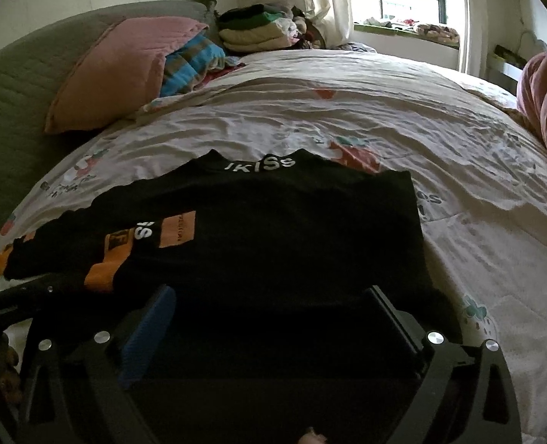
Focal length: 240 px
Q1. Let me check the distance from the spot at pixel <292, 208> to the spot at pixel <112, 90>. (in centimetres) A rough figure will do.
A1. Approximately 66 cm

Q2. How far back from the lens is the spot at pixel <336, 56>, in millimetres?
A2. Approximately 984 mm

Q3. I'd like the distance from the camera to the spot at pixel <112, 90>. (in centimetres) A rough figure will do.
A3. Approximately 48 cm

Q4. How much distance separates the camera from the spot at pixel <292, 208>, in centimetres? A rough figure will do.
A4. Approximately 24 cm

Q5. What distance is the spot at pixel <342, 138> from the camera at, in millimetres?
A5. Approximately 343 mm

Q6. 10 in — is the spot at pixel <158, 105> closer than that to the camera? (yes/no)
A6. No

